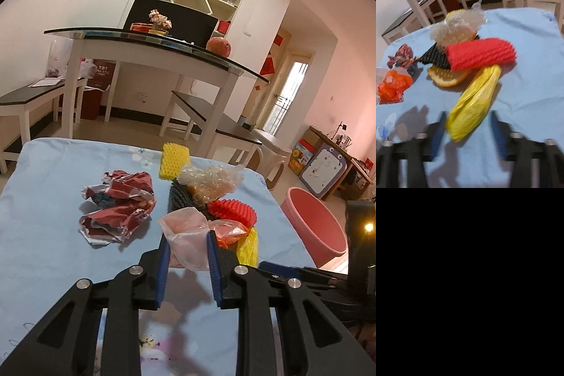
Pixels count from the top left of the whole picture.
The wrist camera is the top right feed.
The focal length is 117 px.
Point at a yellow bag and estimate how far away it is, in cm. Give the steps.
Pixel: (475, 103)
Endpoints: (462, 93), (488, 111)
Apparent size = sqrt((488 - 462)^2 + (111 - 93)^2) = 32 px
True size: about 3.6 cm
Depth = focal length * true size / apparent size = 117 * 3.6 / 32 = 13.2 cm
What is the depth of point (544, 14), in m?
0.193
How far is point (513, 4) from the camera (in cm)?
124.9
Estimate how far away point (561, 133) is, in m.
0.091
